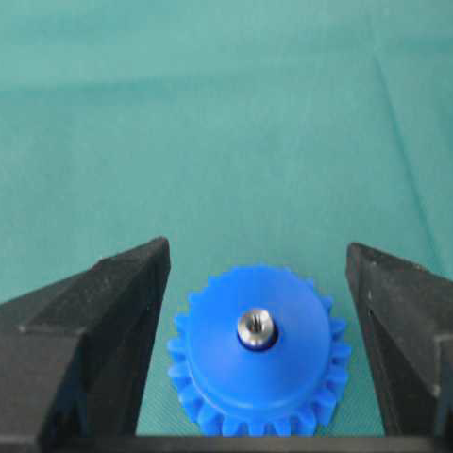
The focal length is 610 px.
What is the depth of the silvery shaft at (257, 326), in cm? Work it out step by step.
True size ≈ 1.4 cm
Endpoints: (257, 309), (257, 351)
Apparent size = 351 − 309 = 42 px
Distance = focal length × true size / apparent size = 610 × 1.4 / 42 = 20.3 cm
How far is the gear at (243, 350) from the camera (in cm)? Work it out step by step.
True size ≈ 6.3 cm
Endpoints: (169, 350), (350, 350)
Apparent size = 350 − 169 = 181 px
Distance = focal length × true size / apparent size = 610 × 6.3 / 181 = 21.2 cm
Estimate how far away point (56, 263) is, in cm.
26.3
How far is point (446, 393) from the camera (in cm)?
10.1
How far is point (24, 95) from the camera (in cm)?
30.7
